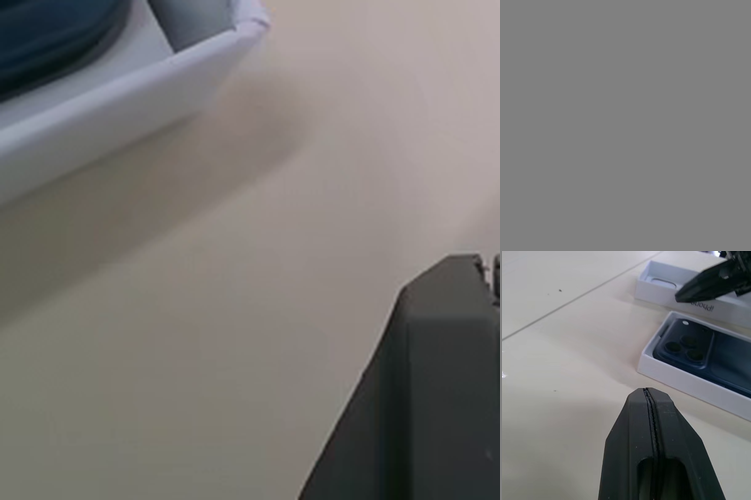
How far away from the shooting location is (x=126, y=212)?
0.444ft

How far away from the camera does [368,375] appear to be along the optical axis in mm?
76

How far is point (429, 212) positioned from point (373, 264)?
0.01 meters

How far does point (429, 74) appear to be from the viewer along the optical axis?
0.16 metres

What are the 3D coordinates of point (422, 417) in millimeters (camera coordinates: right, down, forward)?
(12, 11, 66)

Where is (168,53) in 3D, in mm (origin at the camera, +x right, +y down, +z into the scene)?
(-10, -26, 129)

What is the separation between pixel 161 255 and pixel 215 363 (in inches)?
0.65

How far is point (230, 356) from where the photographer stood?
134 mm

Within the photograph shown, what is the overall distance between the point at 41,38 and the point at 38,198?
2.4 centimetres

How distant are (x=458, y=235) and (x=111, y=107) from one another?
0.06 m

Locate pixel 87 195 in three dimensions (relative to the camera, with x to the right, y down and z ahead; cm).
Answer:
(-2.1, -0.7, 13.4)

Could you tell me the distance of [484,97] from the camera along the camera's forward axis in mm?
167

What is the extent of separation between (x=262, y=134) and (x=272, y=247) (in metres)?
0.02

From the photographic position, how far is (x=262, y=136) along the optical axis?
14.7 centimetres

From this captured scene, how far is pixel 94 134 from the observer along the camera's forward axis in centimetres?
12.5

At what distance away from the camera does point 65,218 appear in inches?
5.18

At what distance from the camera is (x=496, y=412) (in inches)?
2.60

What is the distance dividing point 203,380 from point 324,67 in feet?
0.18
